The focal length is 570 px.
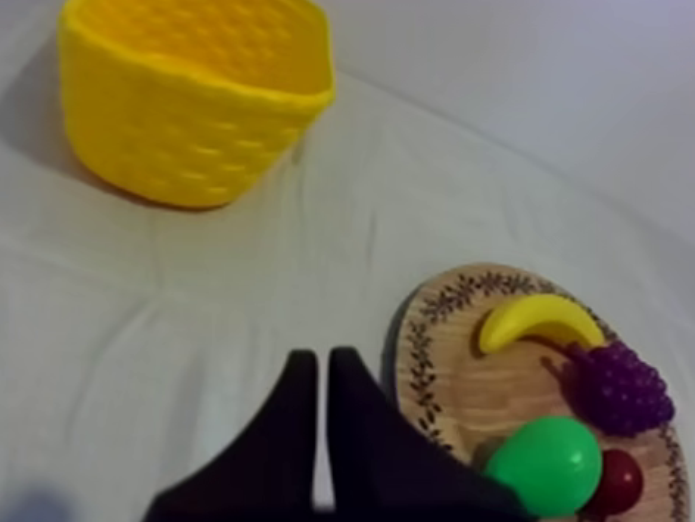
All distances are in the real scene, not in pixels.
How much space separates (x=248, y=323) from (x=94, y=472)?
145mm

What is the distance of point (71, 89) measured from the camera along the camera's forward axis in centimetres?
32.9

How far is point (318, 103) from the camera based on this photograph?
0.357 m

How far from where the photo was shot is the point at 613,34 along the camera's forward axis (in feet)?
2.079

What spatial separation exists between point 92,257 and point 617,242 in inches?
26.18

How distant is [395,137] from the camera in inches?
25.36

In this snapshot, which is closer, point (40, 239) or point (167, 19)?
point (40, 239)

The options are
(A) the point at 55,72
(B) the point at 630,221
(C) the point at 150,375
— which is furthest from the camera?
(B) the point at 630,221

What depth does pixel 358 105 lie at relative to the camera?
2.180ft

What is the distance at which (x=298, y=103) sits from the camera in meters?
0.346

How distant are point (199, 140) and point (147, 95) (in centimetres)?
4.8

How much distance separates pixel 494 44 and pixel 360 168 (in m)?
0.265

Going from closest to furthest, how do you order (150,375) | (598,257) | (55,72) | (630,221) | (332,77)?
(150,375) < (332,77) < (55,72) < (598,257) < (630,221)

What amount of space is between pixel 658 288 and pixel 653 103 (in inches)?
10.03

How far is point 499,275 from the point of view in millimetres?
507

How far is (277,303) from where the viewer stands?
390 mm

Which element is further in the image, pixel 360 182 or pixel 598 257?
pixel 598 257

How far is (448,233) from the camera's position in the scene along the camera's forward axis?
0.546 metres

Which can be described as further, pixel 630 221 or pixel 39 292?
pixel 630 221

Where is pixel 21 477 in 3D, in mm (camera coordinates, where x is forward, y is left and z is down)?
(229, 157, 105)

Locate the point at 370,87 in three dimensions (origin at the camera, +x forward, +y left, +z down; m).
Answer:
(0.713, -0.031, -0.223)

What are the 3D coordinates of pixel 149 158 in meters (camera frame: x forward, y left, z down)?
(0.357, 0.130, -0.068)

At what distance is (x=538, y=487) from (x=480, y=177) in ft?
1.393
